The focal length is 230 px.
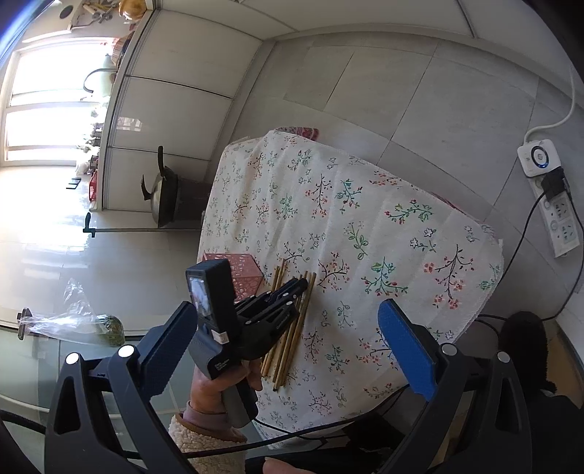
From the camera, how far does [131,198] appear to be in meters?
1.105

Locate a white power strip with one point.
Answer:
[561, 226]

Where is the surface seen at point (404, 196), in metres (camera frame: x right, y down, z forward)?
(0.125, -0.048, 0.216)

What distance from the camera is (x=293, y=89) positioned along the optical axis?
0.792 m

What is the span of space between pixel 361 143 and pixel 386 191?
1.290ft

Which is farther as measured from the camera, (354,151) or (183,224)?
(183,224)

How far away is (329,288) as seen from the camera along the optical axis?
29.3 centimetres

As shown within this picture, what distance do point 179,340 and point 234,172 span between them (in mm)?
489

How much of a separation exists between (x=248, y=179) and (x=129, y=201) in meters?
1.097

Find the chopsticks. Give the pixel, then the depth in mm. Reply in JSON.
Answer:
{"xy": [292, 335], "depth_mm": 337}

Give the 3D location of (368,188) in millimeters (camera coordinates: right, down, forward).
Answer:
(93, -61, 246)

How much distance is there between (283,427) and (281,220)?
42.3 centimetres

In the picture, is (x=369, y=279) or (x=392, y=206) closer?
(x=392, y=206)

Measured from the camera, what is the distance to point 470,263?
0.154 metres

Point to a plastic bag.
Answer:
(73, 323)

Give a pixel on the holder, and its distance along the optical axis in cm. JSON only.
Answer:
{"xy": [245, 272], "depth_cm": 40.5}

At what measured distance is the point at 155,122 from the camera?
921 millimetres

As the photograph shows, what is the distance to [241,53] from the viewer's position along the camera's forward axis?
0.888 meters

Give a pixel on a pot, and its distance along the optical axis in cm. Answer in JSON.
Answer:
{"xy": [162, 197], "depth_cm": 93.7}

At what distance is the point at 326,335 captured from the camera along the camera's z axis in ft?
0.948

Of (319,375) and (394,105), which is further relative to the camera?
(394,105)

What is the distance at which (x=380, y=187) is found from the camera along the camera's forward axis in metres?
0.237
